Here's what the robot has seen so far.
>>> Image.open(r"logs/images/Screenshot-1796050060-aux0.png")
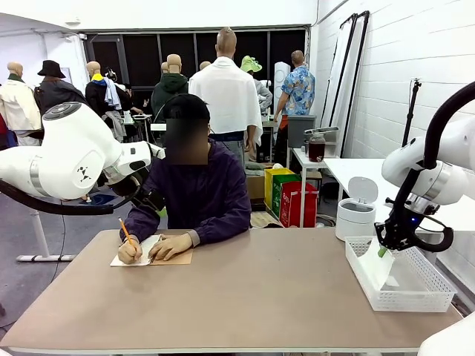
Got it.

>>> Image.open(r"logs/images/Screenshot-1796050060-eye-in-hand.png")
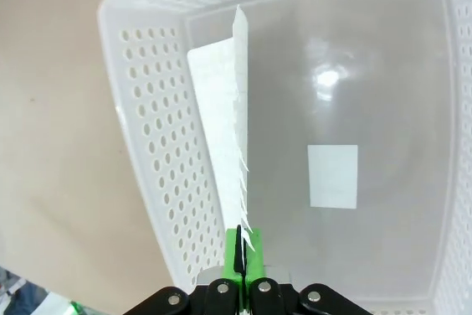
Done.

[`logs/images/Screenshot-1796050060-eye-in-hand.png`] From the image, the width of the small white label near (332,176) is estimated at 3.6cm.
